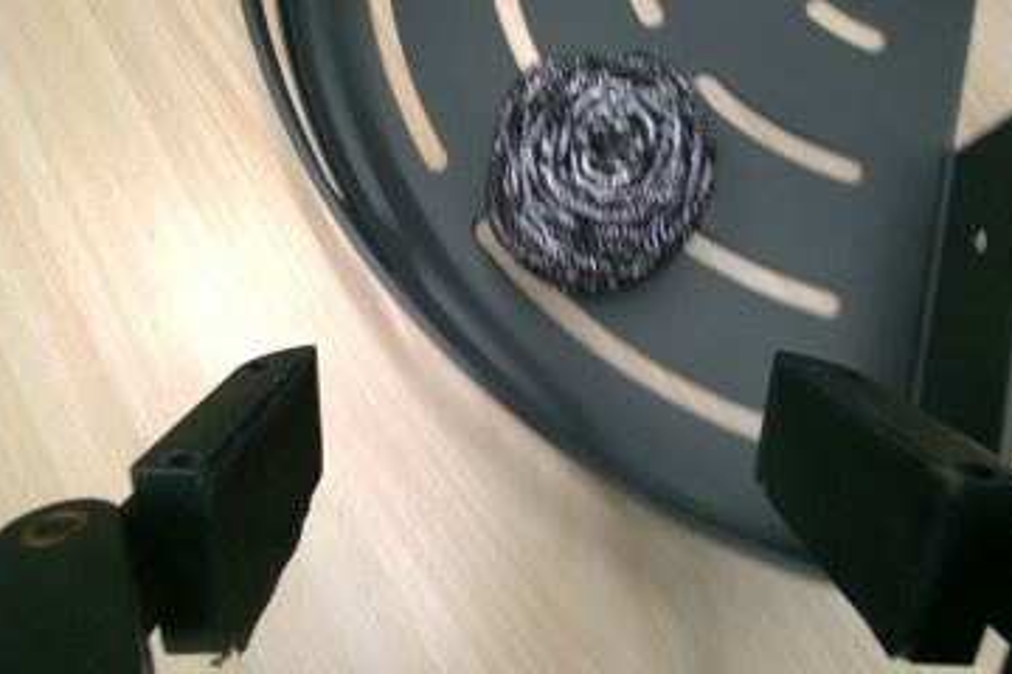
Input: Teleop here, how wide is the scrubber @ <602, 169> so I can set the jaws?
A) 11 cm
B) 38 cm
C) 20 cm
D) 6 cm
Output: D
